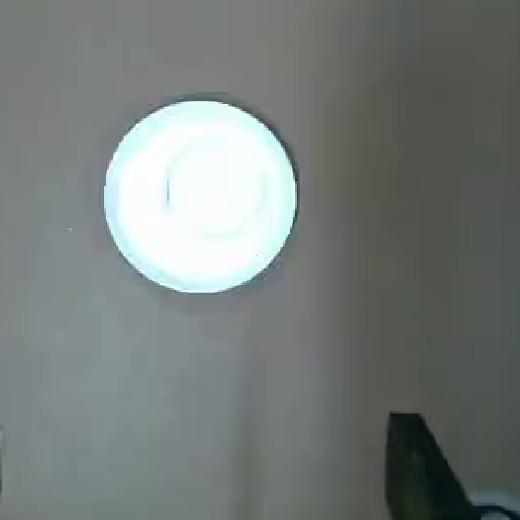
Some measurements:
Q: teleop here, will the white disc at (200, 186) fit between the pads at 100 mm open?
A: No
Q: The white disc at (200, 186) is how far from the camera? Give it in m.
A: ~0.650 m
